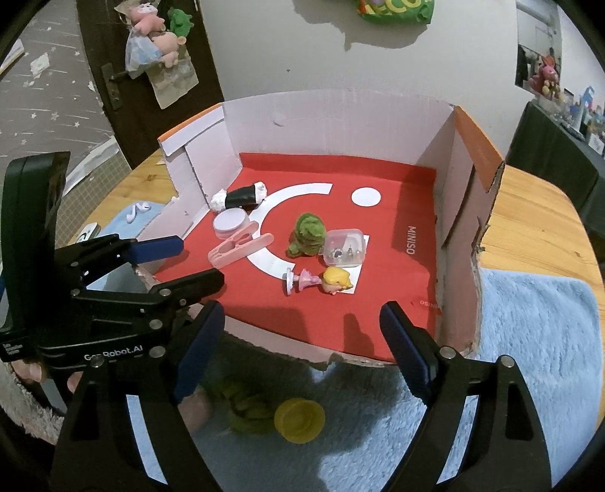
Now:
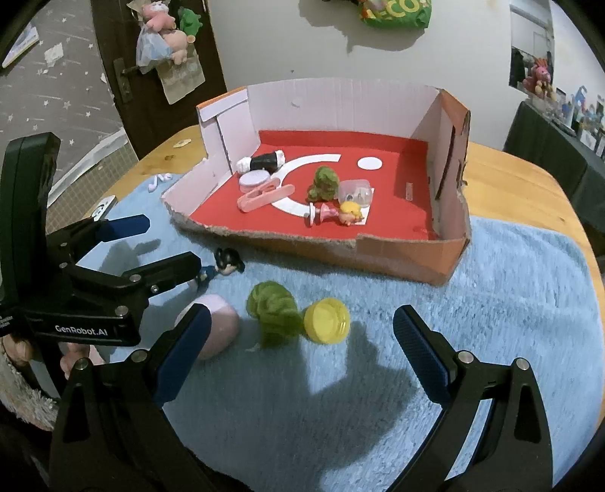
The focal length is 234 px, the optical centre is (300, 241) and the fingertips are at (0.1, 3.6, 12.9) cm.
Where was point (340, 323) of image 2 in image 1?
[312, 423]
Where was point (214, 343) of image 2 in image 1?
[193, 418]
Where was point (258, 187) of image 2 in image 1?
[232, 235]
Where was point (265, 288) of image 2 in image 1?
[232, 385]
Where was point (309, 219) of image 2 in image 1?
[286, 287]
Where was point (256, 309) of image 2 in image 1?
[225, 400]
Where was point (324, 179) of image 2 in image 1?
[306, 235]
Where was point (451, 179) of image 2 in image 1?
[465, 235]
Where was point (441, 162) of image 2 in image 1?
[453, 203]
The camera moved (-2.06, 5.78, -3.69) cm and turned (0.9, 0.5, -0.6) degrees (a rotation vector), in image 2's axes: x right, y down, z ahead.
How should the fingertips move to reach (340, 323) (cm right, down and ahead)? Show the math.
In image 1: (312, 423)
Lens distortion: too large to triangulate
Estimated depth ~ 14.4 cm
Right of the camera ~ 2.6 cm
Down from the camera ~ 5.3 cm
Offset = (right, down, depth) - fingertips = (2.6, 5.3, 14.4) - (0.1, 3.6, 12.9) = (2.5, 1.7, 1.5) cm
If I closed now, would that point be between the fingertips? no
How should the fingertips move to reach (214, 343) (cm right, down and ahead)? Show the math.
In image 1: (193, 418)
Lens distortion: too large to triangulate
Estimated depth ~ 13.9 cm
Right of the camera ~ -5.8 cm
Down from the camera ~ 6.8 cm
Offset = (right, down, depth) - fingertips = (-5.8, 6.8, 13.9) - (0.1, 3.6, 12.9) = (-5.9, 3.2, 1.0) cm
If I closed now, would that point be between the fingertips? no
